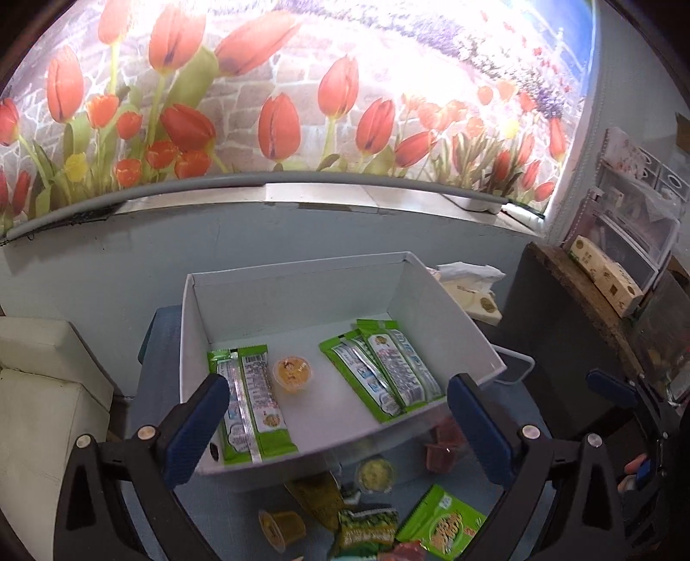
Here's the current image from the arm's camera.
the depth move for the white box at 302,281 to reach the dark wooden block at 561,302, relative to the camera, is farther
Since the orange jelly cup won't move, the dark wooden block at 561,302 must go to the left in the image to meet it.
Pushing the dark wooden block at 561,302 to the orange jelly cup moves it, in depth from the camera, closer
For the white box at 302,281 versus the orange jelly cup in the camera frame, the vertical direction is up.
direction to move the dark wooden block at 561,302 to reach the white box at 302,281, left or right: left
